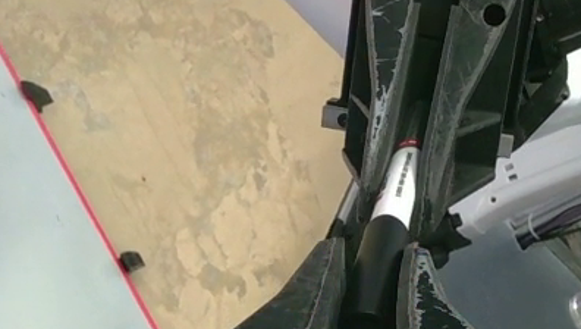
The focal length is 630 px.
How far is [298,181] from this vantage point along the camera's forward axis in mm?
705

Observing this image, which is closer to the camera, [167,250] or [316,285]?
[316,285]

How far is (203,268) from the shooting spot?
58.1cm

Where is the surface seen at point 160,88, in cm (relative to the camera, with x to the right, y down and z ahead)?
(-12.3, -7.4, 64.7)

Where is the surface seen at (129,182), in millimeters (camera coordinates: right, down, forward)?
(-135, 16, 578)

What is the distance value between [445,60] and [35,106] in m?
0.419

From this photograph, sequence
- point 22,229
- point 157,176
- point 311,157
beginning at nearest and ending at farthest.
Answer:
point 22,229, point 157,176, point 311,157

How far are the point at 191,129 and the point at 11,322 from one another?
30.7 centimetres

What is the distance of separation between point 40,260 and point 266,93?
1.207 ft

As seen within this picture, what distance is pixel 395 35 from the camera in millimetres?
204

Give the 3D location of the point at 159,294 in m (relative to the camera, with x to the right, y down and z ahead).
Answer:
(-0.104, 0.106, 0.546)

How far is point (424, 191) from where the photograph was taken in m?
0.177

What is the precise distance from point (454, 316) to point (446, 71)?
0.113 metres

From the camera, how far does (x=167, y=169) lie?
0.609 meters

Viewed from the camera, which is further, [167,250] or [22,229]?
[167,250]

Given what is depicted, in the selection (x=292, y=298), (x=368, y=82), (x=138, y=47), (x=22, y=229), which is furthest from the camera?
(x=138, y=47)

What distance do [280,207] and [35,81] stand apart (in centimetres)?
25.3

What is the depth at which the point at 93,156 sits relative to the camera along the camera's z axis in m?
0.567

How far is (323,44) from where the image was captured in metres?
0.856

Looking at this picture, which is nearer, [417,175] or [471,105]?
[417,175]

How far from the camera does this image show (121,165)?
0.580m

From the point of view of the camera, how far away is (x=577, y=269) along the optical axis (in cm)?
99.3

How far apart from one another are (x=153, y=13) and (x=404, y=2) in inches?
20.45
